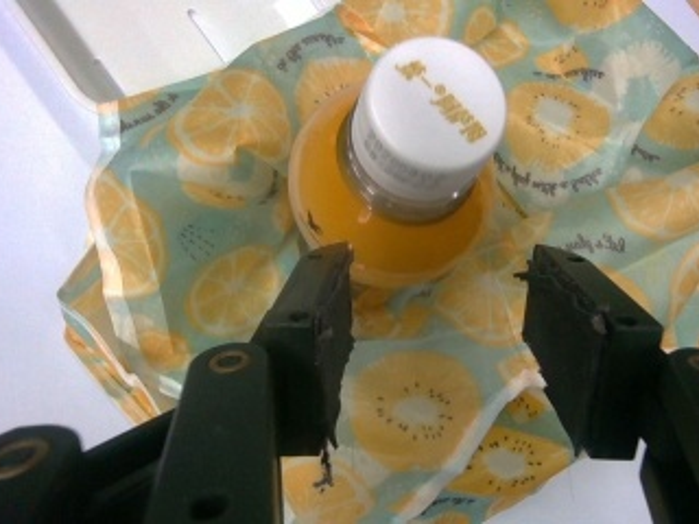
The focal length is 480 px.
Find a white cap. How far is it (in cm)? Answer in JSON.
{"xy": [429, 110], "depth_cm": 9.1}
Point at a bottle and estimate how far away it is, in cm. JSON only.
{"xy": [394, 145], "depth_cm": 8.9}
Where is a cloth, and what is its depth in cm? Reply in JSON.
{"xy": [625, 158], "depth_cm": 20.3}
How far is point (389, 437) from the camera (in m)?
0.173
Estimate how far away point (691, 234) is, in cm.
18.2
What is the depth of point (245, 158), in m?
0.163
